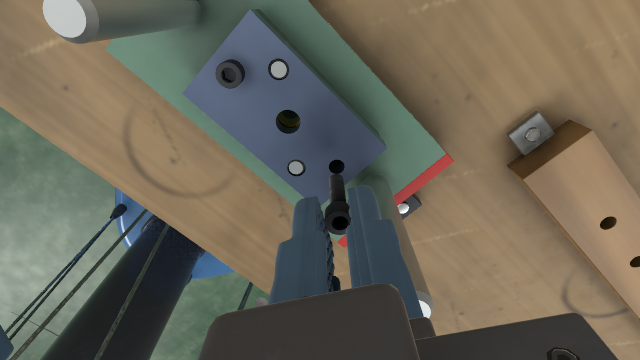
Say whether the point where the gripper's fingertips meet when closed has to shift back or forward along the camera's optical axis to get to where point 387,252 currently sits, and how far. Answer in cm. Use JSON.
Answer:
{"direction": "back", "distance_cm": 5.0}

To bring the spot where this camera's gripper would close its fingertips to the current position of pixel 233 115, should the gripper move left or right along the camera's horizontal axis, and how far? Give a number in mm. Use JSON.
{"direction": "left", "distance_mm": 55}

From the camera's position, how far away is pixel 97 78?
233 mm

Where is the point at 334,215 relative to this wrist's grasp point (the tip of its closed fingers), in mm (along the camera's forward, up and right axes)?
(-7, 2, -3)

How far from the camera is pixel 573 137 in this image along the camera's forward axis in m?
0.229

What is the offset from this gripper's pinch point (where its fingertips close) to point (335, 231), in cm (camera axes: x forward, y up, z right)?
(-0.3, -0.6, -0.2)

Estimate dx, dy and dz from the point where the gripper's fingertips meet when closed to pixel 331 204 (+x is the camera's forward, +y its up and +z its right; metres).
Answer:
(-0.001, 0.006, -0.004)

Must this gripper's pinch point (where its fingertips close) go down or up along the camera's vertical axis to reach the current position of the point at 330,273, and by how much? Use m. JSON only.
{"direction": "down", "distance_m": 0.019}

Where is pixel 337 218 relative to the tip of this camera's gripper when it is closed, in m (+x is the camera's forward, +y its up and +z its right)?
(0.000, 0.000, -0.001)

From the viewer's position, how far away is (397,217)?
0.191 metres

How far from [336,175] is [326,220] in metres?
0.040

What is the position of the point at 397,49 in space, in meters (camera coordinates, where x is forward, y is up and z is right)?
(0.224, 0.084, 0.050)

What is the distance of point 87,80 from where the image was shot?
0.234 m

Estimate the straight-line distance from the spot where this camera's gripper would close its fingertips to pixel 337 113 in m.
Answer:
0.061

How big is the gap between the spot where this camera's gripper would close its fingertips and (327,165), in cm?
5.1

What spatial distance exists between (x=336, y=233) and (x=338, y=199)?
1.7 centimetres

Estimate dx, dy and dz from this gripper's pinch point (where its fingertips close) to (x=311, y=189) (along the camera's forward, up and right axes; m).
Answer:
(0.051, 0.011, -0.014)

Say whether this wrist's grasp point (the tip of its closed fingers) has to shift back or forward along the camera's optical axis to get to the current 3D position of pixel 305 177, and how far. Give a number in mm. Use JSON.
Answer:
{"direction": "forward", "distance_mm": 48}

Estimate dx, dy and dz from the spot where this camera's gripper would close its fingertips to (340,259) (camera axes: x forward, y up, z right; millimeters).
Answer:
(143, -51, 9)
